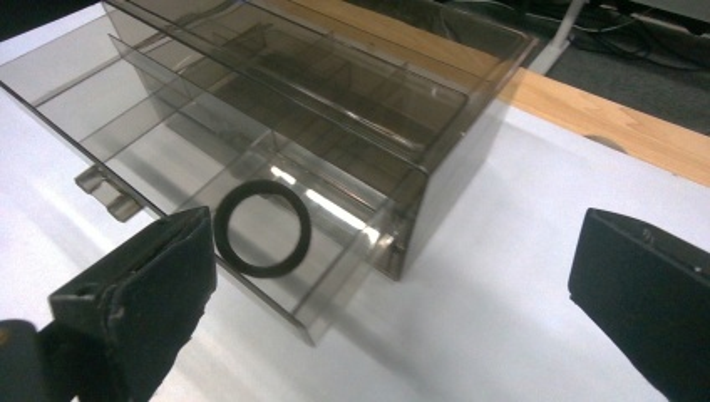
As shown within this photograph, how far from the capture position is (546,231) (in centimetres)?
25.1

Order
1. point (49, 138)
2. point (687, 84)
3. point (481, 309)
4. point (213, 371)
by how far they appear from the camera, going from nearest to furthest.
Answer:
point (213, 371), point (481, 309), point (49, 138), point (687, 84)

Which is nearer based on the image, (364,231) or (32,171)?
(364,231)

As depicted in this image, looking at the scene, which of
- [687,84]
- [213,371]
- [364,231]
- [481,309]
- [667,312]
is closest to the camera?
[667,312]

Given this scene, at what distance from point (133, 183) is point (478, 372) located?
26.5 centimetres

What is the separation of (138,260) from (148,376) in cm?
2.0

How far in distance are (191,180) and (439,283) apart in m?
0.19

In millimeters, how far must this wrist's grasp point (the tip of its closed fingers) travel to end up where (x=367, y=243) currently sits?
37

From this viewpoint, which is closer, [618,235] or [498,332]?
[618,235]

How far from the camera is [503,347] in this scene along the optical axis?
20.6 centimetres

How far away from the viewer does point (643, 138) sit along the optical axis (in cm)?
33.6

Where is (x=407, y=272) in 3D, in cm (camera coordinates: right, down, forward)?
(3.4, 4.5, 23.1)

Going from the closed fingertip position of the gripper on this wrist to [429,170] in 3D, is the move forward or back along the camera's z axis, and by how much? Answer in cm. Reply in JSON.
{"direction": "forward", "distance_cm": 3.3}

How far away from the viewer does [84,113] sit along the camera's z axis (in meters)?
0.23

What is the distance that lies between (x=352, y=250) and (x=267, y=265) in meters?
0.11

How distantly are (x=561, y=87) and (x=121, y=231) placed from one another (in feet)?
1.39

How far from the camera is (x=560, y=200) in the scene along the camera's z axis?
0.876 feet

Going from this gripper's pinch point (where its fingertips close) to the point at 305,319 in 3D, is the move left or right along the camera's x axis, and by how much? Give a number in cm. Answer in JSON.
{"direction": "left", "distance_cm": 2.5}

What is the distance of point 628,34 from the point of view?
1.61m

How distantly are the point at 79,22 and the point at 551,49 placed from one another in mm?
1529

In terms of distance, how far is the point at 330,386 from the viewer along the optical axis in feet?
0.63

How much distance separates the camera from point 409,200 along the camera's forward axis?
0.16 meters

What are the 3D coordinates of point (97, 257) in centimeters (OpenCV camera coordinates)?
(-16.6, 3.6, 23.3)

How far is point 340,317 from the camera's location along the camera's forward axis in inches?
8.43

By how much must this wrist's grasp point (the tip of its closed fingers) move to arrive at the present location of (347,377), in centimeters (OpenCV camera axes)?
(-1.3, 8.9, 8.3)

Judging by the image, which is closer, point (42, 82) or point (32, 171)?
point (42, 82)

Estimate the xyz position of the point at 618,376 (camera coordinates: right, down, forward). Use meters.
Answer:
(0.145, 0.096, 0.198)
